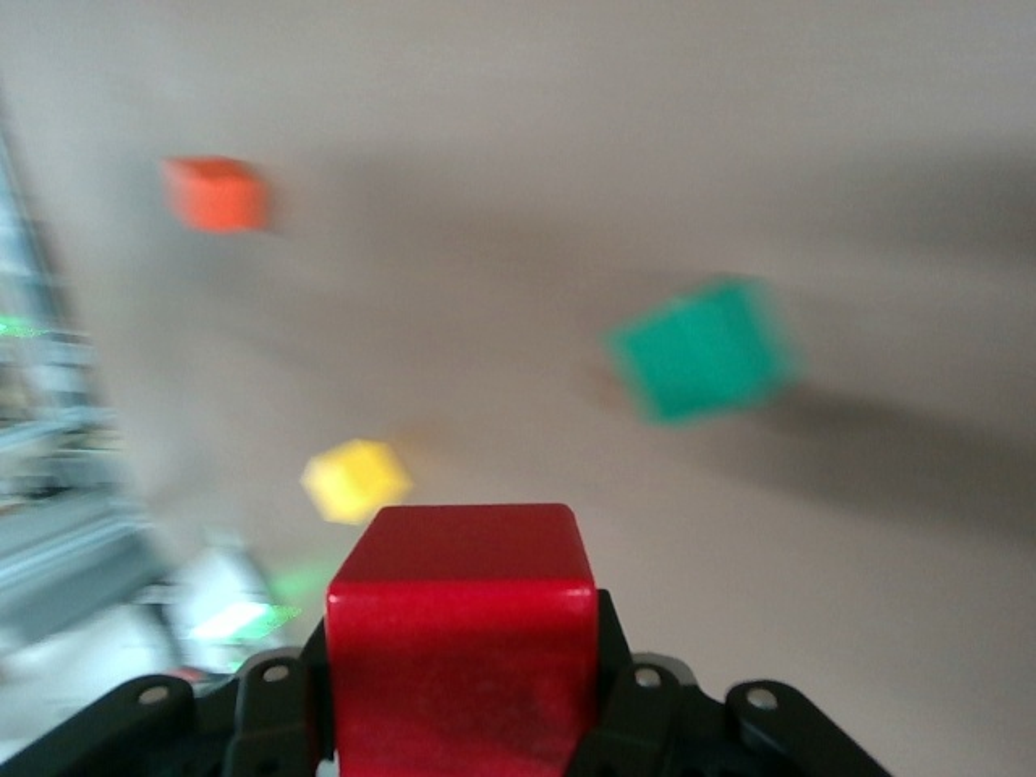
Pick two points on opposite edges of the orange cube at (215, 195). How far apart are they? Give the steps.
Physical span ~ 6.7 cm
Edges: (215, 157), (215, 230)
Apparent span = 230 - 157 = 73 px
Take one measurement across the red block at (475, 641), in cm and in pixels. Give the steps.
Physical span ~ 5.2 cm
Edges: (327, 641), (596, 641)
Apparent span = 596 - 327 = 269 px
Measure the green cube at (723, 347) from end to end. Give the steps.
Physical span ~ 7.3 cm
Edges: (630, 389), (775, 325)
Apparent span = sqrt((775 - 630)**2 + (389 - 325)**2) = 158 px
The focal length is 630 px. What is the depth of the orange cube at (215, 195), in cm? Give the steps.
Depth = focal length * physical span / apparent span = 630 * 6.7 / 73 = 57.8 cm
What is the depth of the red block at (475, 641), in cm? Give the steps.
Depth = focal length * physical span / apparent span = 630 * 5.2 / 269 = 12.2 cm
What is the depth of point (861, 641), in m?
0.305
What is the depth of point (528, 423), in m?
0.420
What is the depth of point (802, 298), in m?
0.272
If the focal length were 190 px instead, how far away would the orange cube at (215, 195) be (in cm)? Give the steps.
Depth = focal length * physical span / apparent span = 190 * 6.7 / 73 = 17.4 cm
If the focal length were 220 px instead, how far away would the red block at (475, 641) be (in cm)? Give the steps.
Depth = focal length * physical span / apparent span = 220 * 5.2 / 269 = 4.3 cm
